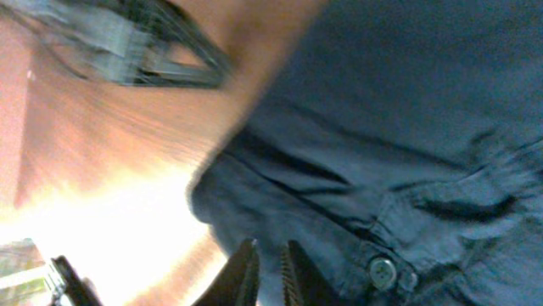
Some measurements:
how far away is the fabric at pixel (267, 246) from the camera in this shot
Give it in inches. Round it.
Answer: Looks like 11 in.
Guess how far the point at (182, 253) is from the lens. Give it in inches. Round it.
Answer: I'd say 13 in.
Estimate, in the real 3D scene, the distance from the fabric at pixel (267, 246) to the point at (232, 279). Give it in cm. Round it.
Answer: They're about 21 cm apart.
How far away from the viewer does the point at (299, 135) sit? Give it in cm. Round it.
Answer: It's 24 cm away.
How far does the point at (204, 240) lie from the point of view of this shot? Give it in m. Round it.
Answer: Estimated at 0.31 m.
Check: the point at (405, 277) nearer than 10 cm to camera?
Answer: no
